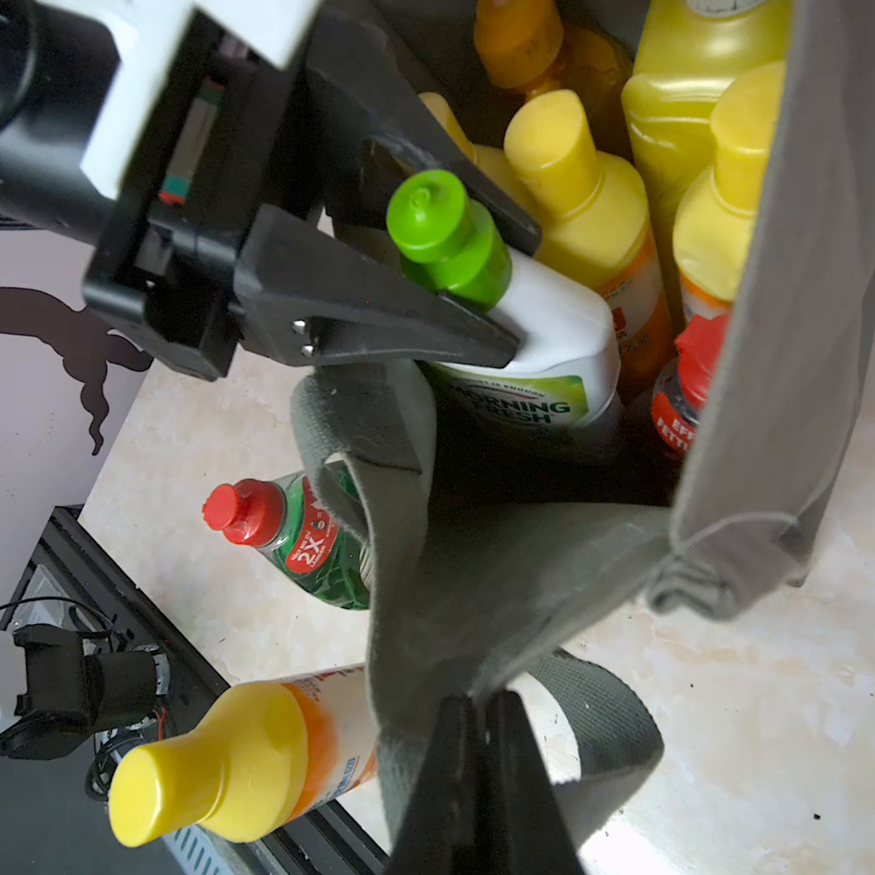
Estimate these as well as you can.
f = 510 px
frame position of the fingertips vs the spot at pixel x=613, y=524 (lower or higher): lower
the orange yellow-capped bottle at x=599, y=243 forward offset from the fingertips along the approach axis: 138 millimetres
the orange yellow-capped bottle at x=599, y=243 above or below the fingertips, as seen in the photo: above
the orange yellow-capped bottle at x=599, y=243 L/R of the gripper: right
